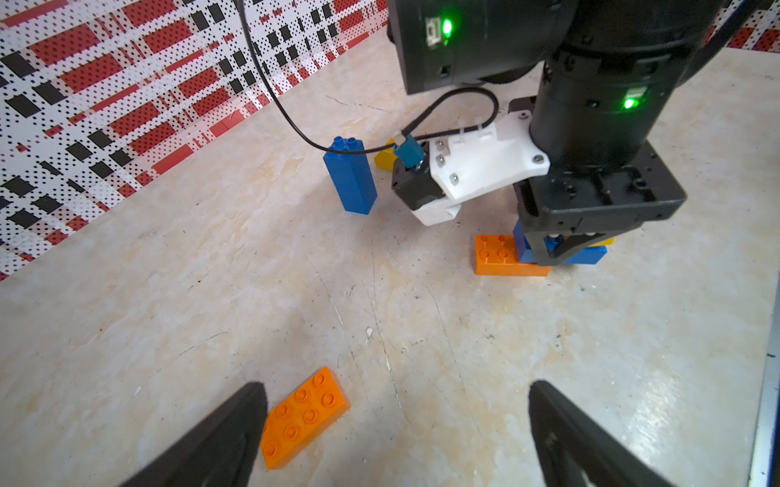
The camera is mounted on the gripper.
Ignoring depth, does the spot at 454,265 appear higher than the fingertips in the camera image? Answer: Yes.
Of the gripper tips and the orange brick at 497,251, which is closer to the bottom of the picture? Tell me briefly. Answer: The gripper tips are closer to the bottom edge than the orange brick at 497,251.
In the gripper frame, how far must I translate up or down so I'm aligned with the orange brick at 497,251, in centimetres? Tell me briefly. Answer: Go 3 centimetres down.
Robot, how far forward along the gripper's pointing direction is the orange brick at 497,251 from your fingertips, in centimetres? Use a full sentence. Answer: Counting only the direction the gripper points, the orange brick at 497,251 is ahead of the jaw tips by 16 centimetres.
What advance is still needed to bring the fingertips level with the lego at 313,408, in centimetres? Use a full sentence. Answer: The lego at 313,408 lies ahead of the gripper tips, along the gripper axis, by 6 centimetres.
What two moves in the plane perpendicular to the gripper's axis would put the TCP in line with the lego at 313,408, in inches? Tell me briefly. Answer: Shift 2 inches left and 4 inches down.
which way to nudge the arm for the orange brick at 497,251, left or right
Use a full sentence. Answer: With the gripper as reference, the orange brick at 497,251 sits to the right.
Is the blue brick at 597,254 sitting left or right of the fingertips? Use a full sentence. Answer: The lateral correction needed for the blue brick at 597,254 is to the right.
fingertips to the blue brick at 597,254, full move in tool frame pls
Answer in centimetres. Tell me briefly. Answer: Shift 16 centimetres right, 2 centimetres down and 13 centimetres forward.
